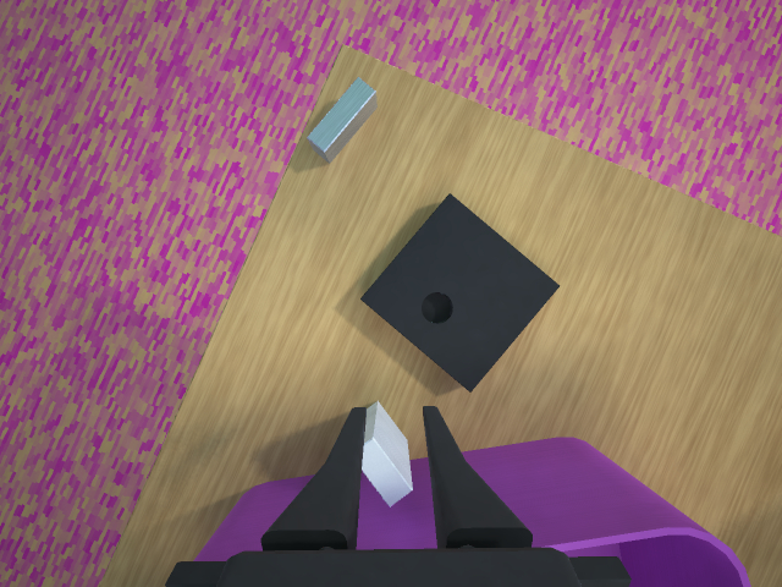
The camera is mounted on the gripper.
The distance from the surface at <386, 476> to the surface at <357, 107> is 25 centimetres.
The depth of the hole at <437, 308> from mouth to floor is 1 centimetre.
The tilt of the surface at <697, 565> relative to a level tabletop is 90°.
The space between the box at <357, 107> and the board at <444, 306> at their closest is 9 centimetres.
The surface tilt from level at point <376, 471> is 0°.
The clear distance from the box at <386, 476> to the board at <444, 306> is 5 centimetres.
